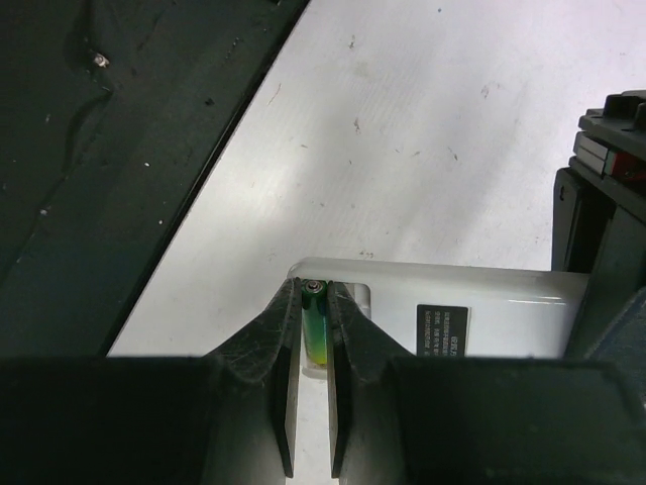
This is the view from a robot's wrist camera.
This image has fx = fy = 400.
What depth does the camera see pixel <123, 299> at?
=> about 23.7 cm
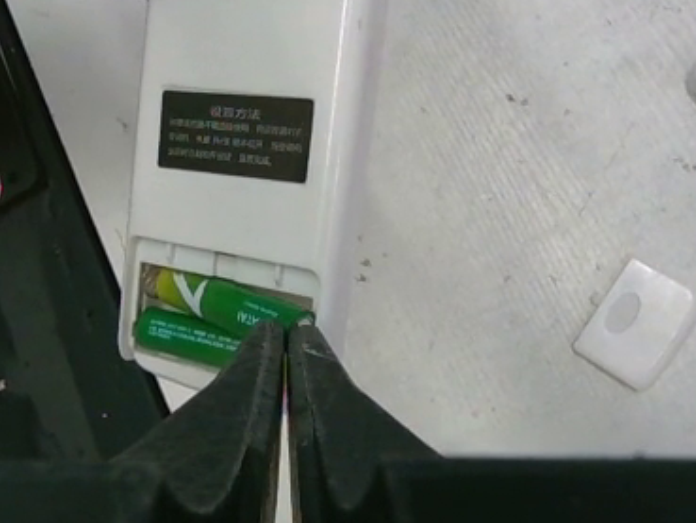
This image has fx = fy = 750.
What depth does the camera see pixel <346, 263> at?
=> about 17.2 cm
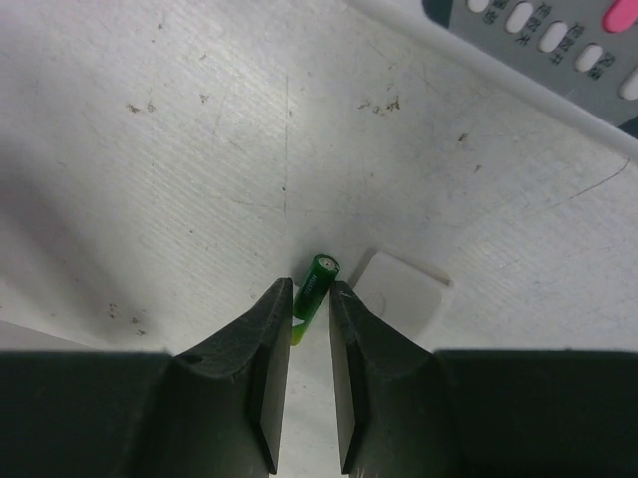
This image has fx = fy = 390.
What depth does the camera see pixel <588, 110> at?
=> about 9.5 cm
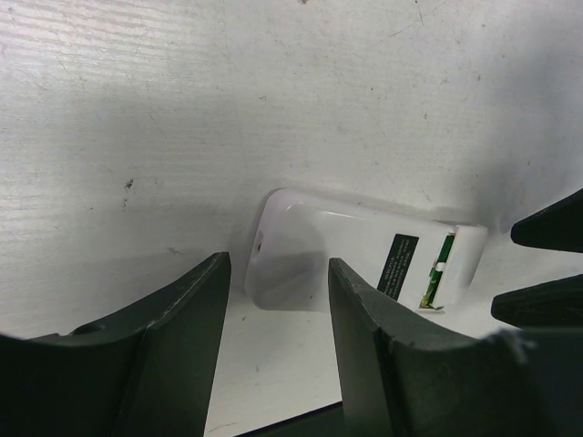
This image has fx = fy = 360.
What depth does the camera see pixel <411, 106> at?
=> about 17.6 cm
